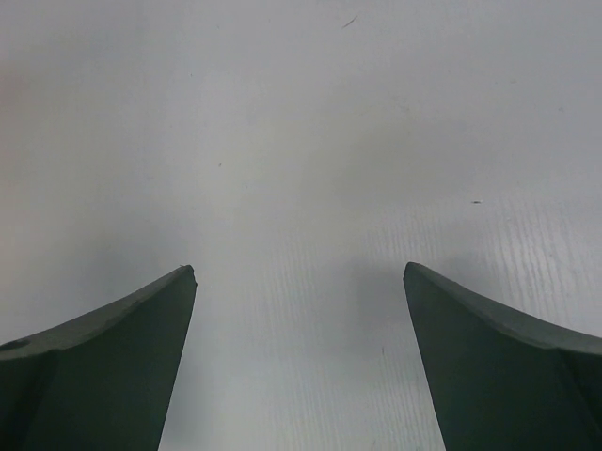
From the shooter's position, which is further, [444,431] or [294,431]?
[294,431]

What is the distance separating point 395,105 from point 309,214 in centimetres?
10.3

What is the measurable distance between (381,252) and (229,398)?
0.178m

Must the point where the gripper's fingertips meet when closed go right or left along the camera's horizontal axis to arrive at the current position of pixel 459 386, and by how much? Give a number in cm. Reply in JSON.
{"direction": "right", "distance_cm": 4.5}

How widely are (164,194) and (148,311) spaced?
0.277m

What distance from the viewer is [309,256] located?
0.940 feet

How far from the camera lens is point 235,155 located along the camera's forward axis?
1.075 feet

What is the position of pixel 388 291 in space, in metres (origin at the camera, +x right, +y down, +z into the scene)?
(0.061, 0.047, 0.259)

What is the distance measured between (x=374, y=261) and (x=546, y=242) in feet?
0.351

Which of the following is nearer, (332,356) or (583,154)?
(583,154)

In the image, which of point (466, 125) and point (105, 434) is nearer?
point (105, 434)

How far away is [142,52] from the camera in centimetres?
40.5

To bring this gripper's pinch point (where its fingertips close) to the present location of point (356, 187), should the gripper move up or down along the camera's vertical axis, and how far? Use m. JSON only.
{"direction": "up", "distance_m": 0.046}

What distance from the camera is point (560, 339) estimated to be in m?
0.072

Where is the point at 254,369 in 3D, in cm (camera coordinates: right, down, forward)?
(-3.8, 11.7, 29.8)

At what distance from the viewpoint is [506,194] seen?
0.235 m

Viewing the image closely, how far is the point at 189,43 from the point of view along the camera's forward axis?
0.375m

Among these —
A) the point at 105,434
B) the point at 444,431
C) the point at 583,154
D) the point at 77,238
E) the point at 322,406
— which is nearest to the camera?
the point at 105,434

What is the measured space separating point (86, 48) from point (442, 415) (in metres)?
0.523

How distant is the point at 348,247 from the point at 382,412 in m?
0.118

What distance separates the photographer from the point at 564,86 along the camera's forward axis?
23.0cm

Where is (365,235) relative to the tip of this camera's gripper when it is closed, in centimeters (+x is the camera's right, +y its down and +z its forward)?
(4.8, -1.1, 12.0)

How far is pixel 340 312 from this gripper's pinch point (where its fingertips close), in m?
0.134

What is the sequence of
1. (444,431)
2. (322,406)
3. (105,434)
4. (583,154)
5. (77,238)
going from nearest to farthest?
(105,434) < (444,431) < (583,154) < (322,406) < (77,238)

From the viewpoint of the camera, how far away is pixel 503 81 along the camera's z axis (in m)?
0.244

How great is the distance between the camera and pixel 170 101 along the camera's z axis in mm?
374

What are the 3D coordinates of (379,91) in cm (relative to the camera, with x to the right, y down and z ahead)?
(5.9, -10.1, 27.8)
